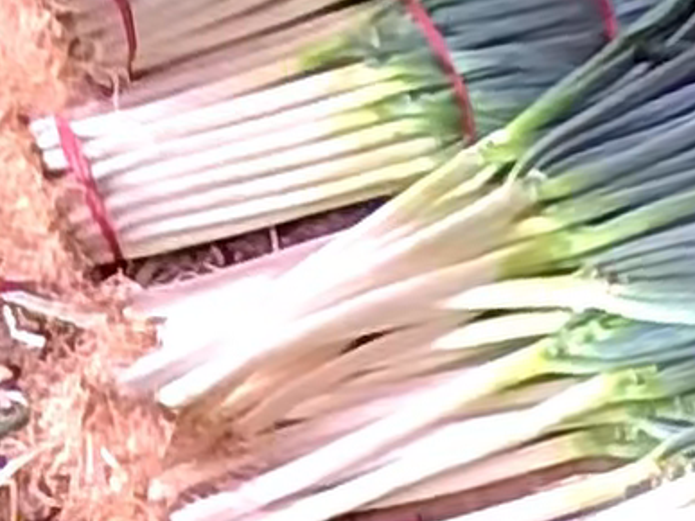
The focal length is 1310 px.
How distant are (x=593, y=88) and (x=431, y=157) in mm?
191

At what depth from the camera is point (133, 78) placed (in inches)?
53.06

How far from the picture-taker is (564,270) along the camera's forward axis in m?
1.151

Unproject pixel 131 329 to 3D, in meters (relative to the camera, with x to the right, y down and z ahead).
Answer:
(-0.189, 0.061, 1.172)

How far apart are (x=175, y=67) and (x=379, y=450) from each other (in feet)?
1.687

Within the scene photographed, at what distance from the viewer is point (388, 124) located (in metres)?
1.379

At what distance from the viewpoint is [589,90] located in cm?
130.6

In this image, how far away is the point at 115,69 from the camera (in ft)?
4.310

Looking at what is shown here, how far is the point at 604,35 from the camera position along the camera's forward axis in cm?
145.2

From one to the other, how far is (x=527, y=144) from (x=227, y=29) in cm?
35.1

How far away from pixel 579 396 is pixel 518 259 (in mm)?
135

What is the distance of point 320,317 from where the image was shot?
1103 mm

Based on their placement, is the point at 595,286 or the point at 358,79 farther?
the point at 358,79

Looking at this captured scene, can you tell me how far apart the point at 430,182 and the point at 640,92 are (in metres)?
0.231

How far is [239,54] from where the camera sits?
1.387 m

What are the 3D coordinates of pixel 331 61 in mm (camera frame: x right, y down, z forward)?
(-16, -207, 1376)

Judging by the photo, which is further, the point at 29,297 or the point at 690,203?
the point at 29,297

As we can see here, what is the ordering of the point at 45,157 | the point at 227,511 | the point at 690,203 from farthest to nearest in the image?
the point at 45,157 → the point at 690,203 → the point at 227,511

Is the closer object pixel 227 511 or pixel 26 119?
pixel 227 511

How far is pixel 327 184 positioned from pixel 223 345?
1.036 feet

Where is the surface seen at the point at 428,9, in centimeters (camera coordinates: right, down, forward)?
(8.7, -26.9, 141.1)

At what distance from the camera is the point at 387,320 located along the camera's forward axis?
45.13 inches

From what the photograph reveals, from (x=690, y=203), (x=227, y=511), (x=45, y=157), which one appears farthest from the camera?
(x=45, y=157)
